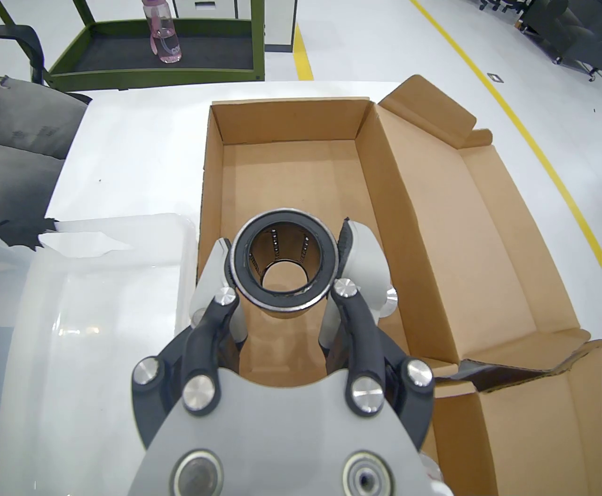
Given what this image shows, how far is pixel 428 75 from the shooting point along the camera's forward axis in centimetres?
148.1

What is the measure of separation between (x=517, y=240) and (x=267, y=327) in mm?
380

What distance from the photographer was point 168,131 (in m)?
0.349

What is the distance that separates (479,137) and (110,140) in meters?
0.606

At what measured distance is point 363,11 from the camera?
184.1 centimetres

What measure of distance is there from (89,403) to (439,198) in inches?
17.36

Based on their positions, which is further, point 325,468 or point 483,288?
point 483,288

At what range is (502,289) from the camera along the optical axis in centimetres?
25.6

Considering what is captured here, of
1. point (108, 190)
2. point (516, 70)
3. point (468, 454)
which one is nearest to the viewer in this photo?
point (468, 454)

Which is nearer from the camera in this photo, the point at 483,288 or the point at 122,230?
the point at 122,230

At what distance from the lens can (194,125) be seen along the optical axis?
0.355 m

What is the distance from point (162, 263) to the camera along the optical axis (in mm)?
262

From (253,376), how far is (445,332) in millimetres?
184

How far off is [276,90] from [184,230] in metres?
0.338

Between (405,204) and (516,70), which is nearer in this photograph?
(405,204)

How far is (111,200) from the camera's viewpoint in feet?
0.982

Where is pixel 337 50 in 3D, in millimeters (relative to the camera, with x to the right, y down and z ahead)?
(323, -1340, 1521)

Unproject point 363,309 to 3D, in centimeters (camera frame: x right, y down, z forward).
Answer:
(2.6, 2.6, 8.1)

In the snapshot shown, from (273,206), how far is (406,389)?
0.843ft

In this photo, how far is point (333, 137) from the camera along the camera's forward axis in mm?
340

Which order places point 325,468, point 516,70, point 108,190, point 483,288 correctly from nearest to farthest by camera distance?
point 325,468 → point 483,288 → point 108,190 → point 516,70

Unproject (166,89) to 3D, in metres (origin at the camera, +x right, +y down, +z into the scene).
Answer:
(-0.224, -0.268, 0.386)

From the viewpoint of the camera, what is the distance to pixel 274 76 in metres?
1.356
